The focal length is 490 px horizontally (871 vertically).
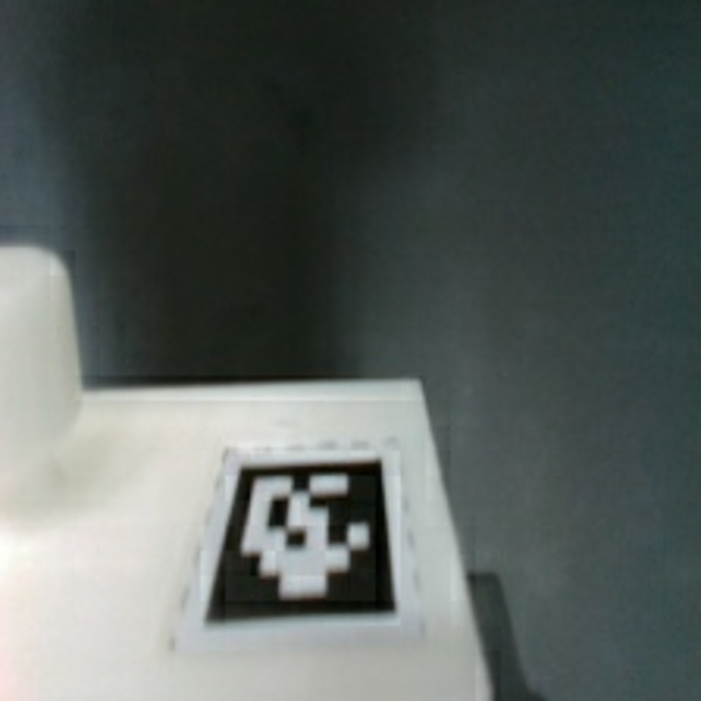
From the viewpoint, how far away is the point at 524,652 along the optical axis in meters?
0.16

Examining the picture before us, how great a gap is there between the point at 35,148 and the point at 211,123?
43 mm

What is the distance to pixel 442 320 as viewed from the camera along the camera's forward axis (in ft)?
0.43

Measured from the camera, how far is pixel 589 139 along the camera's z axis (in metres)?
0.12

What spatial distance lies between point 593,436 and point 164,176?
0.399ft

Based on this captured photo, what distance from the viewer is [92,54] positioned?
116 millimetres

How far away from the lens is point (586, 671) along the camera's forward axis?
159 mm

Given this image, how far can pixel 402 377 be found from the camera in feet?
0.44

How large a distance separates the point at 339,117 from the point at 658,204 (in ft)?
0.27

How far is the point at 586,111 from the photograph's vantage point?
12.0cm

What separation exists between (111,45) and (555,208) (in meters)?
0.11

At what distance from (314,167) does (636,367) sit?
92 mm

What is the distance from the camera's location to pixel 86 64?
0.381 ft

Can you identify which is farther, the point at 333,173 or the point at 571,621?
the point at 571,621

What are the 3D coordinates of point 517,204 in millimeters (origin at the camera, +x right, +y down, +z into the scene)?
(41, -20, 125)

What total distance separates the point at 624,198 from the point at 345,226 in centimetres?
7.0

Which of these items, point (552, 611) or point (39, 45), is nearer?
point (39, 45)

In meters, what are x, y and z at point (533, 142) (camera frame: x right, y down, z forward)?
(0.044, -0.028, 0.122)

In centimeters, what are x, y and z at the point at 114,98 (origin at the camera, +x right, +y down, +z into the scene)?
(-5.7, -3.3, 11.8)

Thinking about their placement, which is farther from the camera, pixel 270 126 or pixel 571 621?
pixel 571 621

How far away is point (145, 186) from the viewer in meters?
0.12
